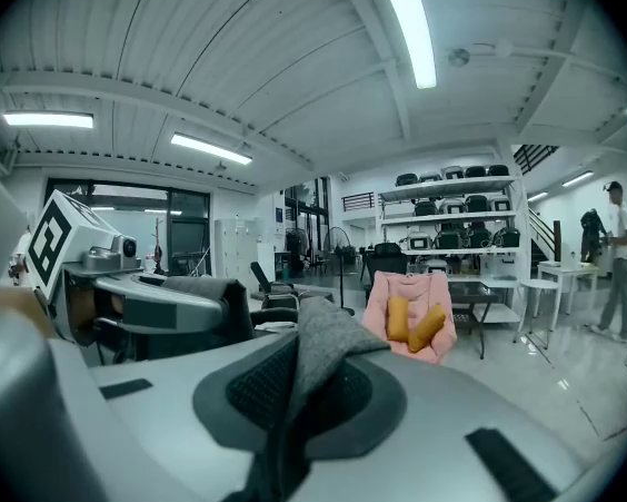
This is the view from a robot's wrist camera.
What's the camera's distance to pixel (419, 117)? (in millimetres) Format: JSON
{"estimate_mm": 1826}
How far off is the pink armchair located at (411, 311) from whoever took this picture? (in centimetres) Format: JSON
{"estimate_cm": 129.9}
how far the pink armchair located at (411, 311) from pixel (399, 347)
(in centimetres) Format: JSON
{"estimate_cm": 36.3}
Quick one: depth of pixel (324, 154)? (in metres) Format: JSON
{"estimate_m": 3.012}
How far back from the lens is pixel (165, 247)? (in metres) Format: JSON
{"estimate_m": 2.905}
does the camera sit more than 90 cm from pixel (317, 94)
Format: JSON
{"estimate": true}
